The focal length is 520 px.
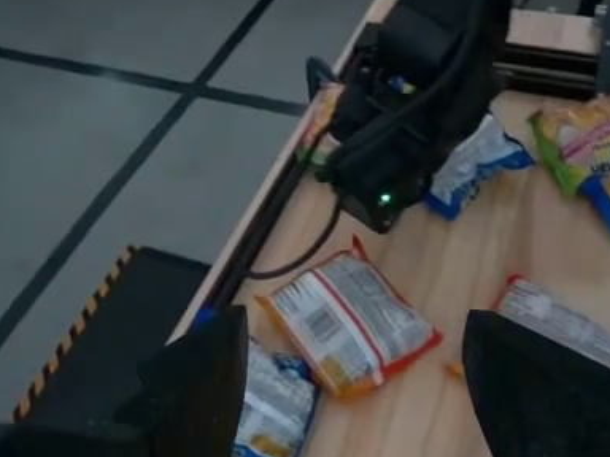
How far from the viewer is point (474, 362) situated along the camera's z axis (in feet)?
0.324

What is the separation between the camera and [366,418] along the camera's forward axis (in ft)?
1.437

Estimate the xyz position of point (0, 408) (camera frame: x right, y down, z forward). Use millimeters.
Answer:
(-811, 481, 1365)

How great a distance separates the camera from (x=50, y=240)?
170.4cm

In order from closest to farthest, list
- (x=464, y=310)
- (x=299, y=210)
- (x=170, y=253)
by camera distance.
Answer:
1. (x=464, y=310)
2. (x=299, y=210)
3. (x=170, y=253)

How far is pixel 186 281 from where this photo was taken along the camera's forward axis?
1515 mm

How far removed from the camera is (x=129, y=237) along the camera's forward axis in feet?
5.481

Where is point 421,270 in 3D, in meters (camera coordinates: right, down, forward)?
(0.119, 0.043, 0.520)

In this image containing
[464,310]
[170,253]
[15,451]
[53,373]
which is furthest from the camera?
[170,253]

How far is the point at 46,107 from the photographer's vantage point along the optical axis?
214.4 cm

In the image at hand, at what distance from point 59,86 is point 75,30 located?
419mm

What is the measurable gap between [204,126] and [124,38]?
78.5 centimetres

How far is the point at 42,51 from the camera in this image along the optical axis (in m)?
2.406

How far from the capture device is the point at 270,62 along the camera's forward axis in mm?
2140

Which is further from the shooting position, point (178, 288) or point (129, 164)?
point (129, 164)

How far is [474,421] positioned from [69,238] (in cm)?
157.4

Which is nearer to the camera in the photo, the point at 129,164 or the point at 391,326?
the point at 391,326

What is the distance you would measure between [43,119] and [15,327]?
37.43 inches

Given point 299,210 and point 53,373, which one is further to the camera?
point 53,373

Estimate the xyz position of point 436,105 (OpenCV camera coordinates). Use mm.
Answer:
(87, -82, 343)

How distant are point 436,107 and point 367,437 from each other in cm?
27.3

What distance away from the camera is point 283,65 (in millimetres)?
2114

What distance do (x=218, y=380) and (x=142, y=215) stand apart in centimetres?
172.6
